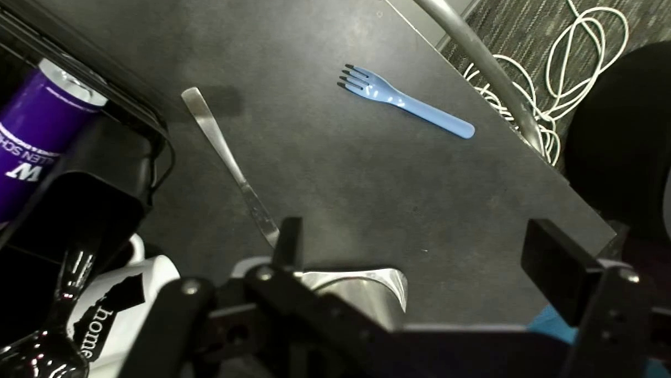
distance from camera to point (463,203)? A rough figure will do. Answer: 51 cm
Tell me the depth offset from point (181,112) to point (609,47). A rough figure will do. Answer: 103 cm
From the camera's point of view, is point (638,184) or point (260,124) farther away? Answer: point (638,184)
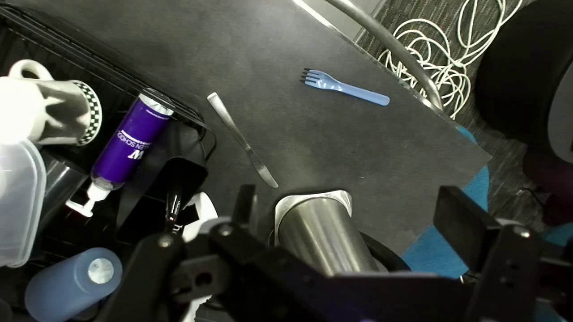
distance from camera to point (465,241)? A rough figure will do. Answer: 13 cm
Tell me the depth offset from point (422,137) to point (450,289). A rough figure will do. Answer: -56 cm
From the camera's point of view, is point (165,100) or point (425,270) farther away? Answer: point (425,270)
